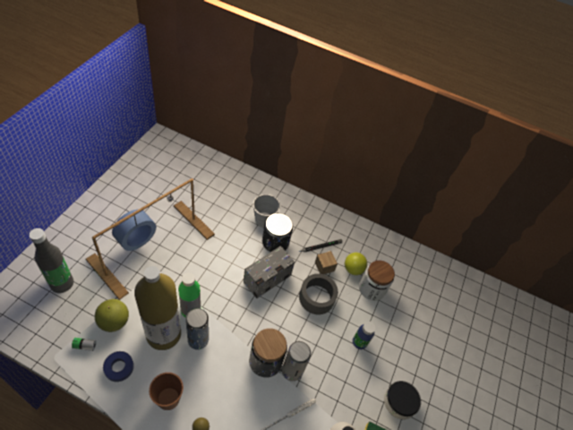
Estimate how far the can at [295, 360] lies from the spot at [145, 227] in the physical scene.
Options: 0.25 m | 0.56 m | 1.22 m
0.56 m
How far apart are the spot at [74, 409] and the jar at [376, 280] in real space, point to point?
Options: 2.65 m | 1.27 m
1.27 m
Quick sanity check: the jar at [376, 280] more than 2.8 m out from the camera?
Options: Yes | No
No
